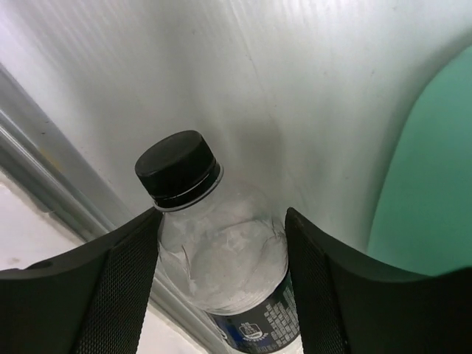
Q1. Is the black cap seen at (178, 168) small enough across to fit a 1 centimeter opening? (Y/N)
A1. N.

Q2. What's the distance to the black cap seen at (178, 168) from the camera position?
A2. 10.1 centimeters.

